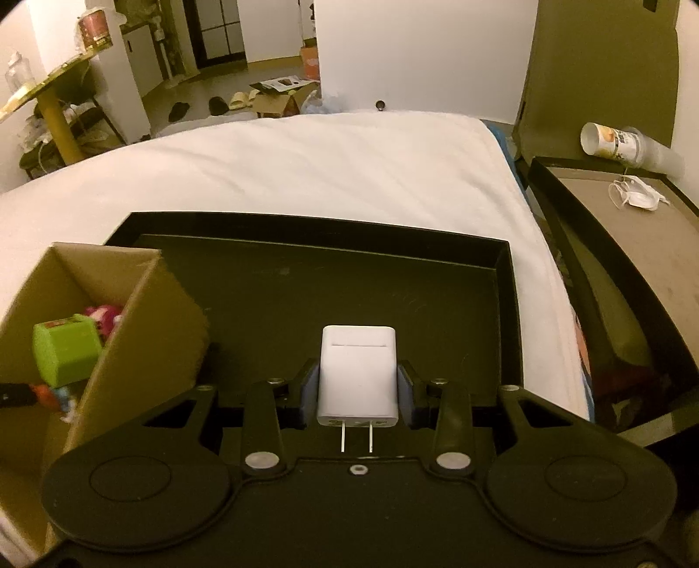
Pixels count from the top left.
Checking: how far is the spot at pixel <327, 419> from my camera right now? ~0.120 m
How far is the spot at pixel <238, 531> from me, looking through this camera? ~0.038 m
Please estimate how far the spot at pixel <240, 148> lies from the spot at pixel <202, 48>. ~3.180 m
